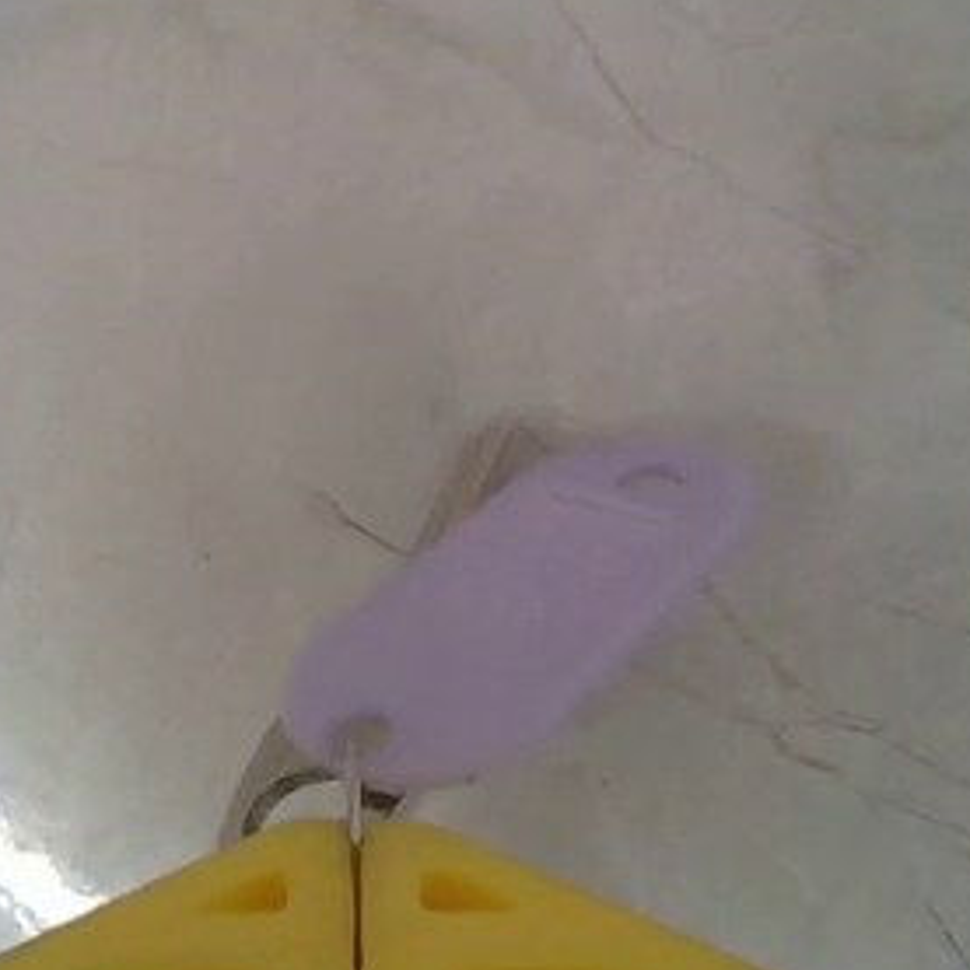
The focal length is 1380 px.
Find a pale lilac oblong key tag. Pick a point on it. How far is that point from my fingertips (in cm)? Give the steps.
Where the fingertips would meet: at (355, 898), depth: about 9.3 cm
Pale lilac oblong key tag: at (477, 653), depth: about 13.6 cm
Forward = object depth - fingertip depth = 13.6 - 9.3 = 4.3 cm
Right of the fingertips: about 1.3 cm
Down from the fingertips: about -0.8 cm
Total distance = sqrt(forward^2 + right^2 + down^2) = sqrt(4.3^2 + 1.3^2 + (-0.8)^2) = 4.6 cm
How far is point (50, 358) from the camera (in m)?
0.14
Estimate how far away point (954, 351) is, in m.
0.14
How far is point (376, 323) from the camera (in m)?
0.14
